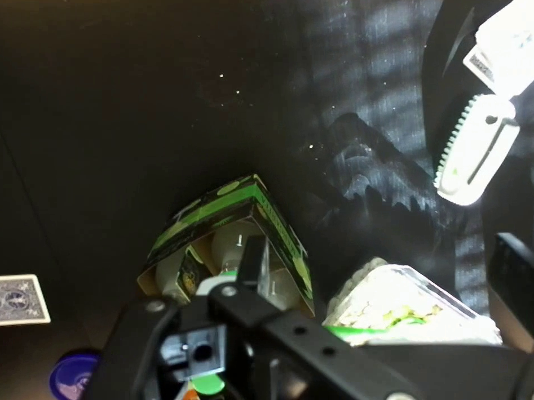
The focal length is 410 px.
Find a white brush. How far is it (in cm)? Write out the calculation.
Pixel: (479, 149)
Edge pixels: (448, 200), (502, 99)
Apparent size = √((502 − 448)² + (200 − 99)²) = 115 px
Real size ≈ 10.9 cm
Depth = focal length × real size / apparent size = 410 × 10.9 / 115 = 38.9 cm
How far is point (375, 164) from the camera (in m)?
0.430
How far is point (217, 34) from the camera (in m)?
0.376
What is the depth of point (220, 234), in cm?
33.5
